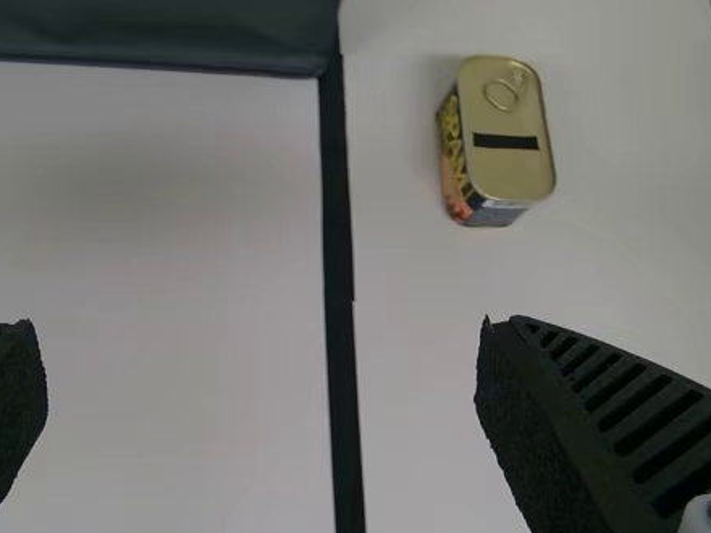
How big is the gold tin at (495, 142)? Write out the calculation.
Real span ≈ 10.7 cm
Edge pixels: (489, 57), (501, 225)
Apparent span = sqrt((501 - 489)^2 + (225 - 57)^2) = 168 px
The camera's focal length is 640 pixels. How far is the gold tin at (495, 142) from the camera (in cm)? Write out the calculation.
Depth = focal length * real span / apparent span = 640 * 10.7 / 168 = 40.8 cm
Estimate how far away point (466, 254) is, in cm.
41.0
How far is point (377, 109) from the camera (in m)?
0.432
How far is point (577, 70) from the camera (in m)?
0.465
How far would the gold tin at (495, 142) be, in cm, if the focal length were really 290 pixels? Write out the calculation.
Depth = focal length * real span / apparent span = 290 * 10.7 / 168 = 18.5 cm
